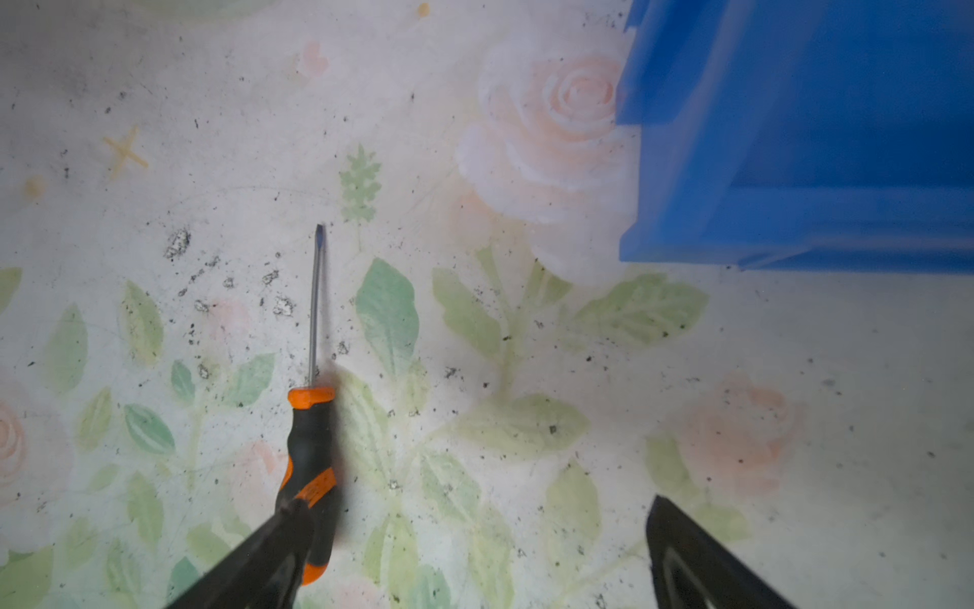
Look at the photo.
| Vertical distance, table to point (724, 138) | 7.9 centimeters |
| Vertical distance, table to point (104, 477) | 0.0 centimeters |
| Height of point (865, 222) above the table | 5.6 centimeters |
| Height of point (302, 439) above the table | 1.7 centimeters |
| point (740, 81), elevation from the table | 8.8 centimeters |
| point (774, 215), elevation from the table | 5.7 centimeters |
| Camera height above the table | 15.5 centimeters |
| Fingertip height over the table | 6.2 centimeters |
